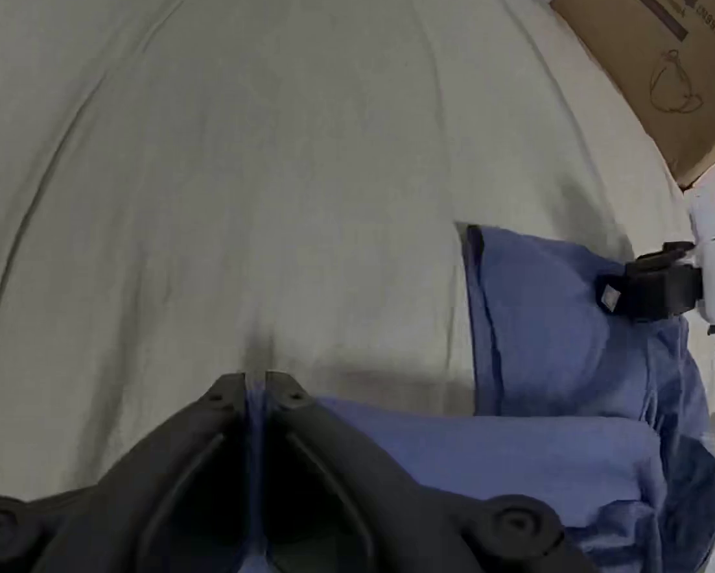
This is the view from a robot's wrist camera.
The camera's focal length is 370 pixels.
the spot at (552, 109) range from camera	40 centimeters
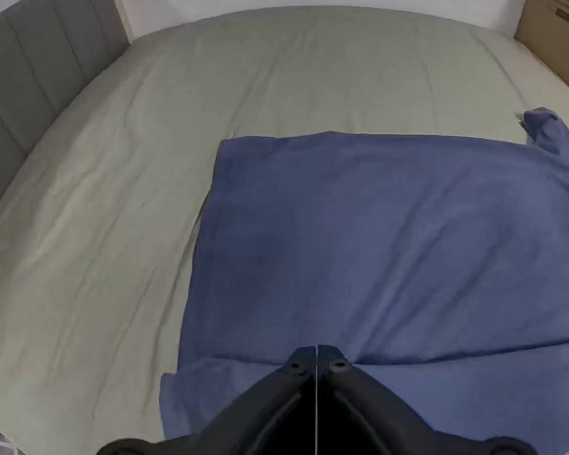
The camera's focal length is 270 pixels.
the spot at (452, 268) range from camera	22 centimeters
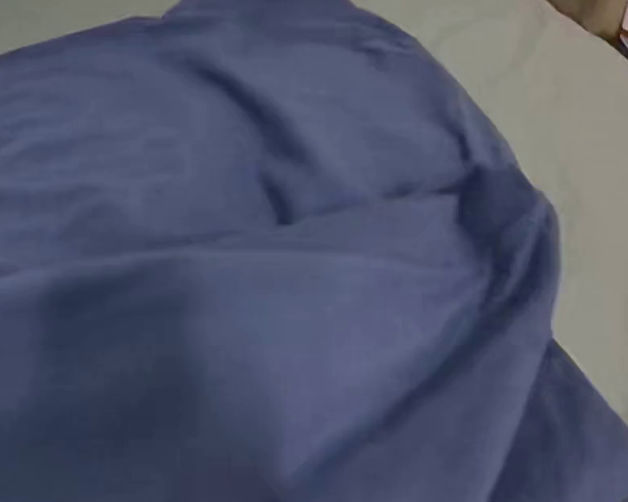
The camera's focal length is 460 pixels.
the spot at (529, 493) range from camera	15 centimeters
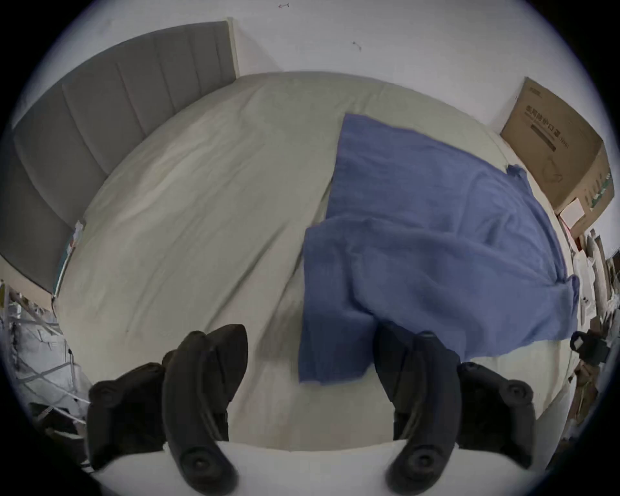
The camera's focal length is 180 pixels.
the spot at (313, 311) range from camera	13 centimeters
